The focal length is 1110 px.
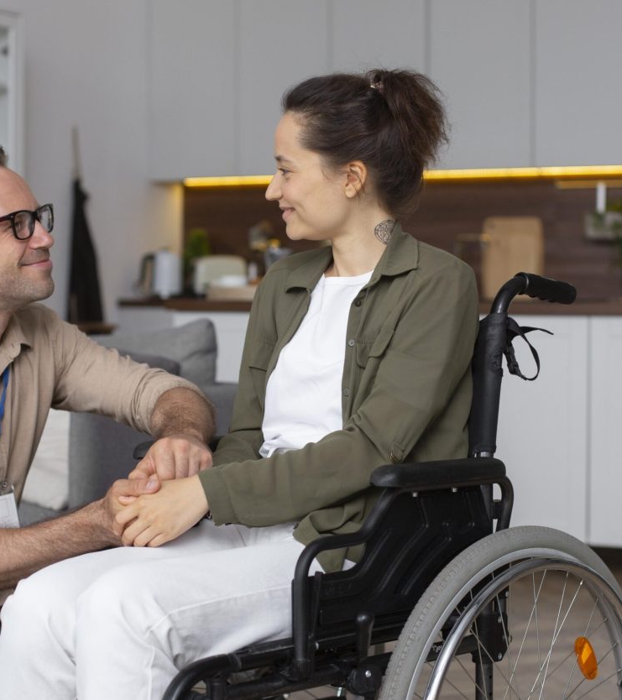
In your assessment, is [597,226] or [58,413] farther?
[597,226]

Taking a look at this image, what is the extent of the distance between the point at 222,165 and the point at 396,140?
383cm

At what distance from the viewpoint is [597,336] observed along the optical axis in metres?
3.88

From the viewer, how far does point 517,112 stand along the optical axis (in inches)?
193

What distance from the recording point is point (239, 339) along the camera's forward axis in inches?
175

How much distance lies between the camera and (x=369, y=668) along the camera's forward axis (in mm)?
1461

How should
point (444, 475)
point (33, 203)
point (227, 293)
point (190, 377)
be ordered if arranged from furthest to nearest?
point (227, 293), point (190, 377), point (33, 203), point (444, 475)

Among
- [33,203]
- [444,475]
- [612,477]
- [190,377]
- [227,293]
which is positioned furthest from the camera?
[227,293]

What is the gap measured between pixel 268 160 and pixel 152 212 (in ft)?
2.55

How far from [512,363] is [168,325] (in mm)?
4003

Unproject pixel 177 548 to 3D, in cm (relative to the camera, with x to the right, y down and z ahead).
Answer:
(-19, 29, 160)

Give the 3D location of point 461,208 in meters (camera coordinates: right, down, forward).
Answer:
(0.74, -0.70, 5.43)

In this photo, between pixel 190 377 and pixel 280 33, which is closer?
pixel 190 377

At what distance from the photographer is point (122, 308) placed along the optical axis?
18.4 feet

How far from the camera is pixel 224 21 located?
5.45m

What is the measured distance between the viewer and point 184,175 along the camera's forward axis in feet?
18.4

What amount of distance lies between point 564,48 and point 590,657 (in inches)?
146

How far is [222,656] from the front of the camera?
1355 mm

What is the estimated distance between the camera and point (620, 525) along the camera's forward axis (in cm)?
387

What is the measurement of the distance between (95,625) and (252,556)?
0.24 m

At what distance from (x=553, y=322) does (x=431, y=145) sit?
2278 mm

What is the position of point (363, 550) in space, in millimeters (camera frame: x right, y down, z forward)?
(73, 281, 1554)

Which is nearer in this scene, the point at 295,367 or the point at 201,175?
the point at 295,367
